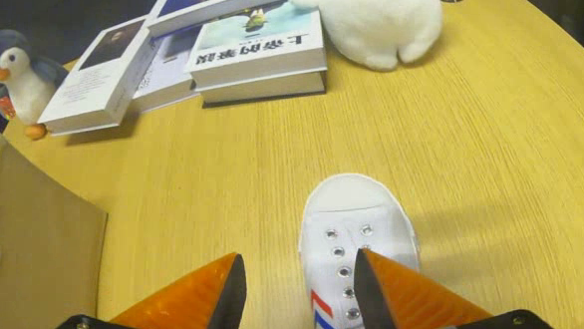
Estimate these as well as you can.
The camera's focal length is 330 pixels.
Tell me how far into the scene the surface at <377, 240> sits, measured from the camera. In cm, please. 20.3 cm
what is the distance from camera to the surface at <130, 112> minus the distance to the white canvas shoe at pixel <354, 220>
In cm, please. 21.9 cm
I need to know which is nearer the camera, the surface at <469, 132> or the surface at <482, 328>. the surface at <482, 328>
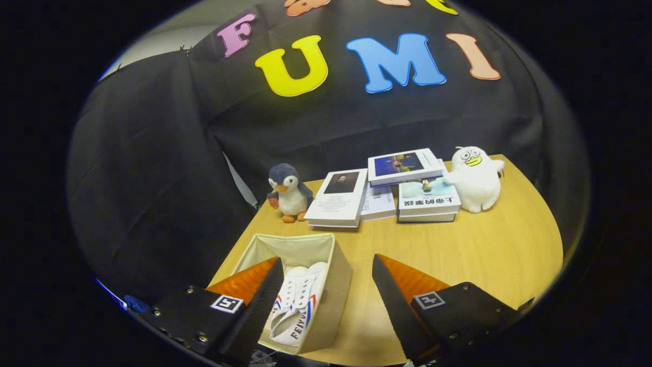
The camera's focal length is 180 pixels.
Tell me how far into the scene the storage box at pixel <329, 291> sits, measured from the camera. In cm, please. 23.7 cm
what is the distance from camera to the surface at <317, 183> minus the distance to the surface at <463, 157>
In cm, please. 43.9 cm
I need to know which is nearer the camera, the surface at <432, 86> or the surface at <447, 221>. the surface at <447, 221>
